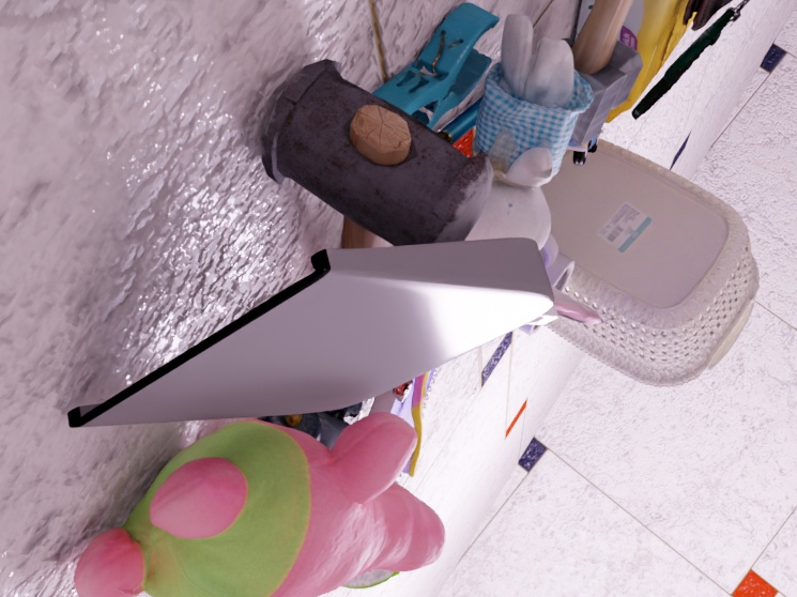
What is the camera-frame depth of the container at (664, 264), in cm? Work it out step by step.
Opposite edges: (650, 161), (650, 385)
True size across the view ≈ 21.5 cm
Apparent size = 385 - 161 = 224 px
Focal length ≈ 980 px
Distance = focal length × true size / apparent size = 980 × 21.5 / 224 = 94.1 cm
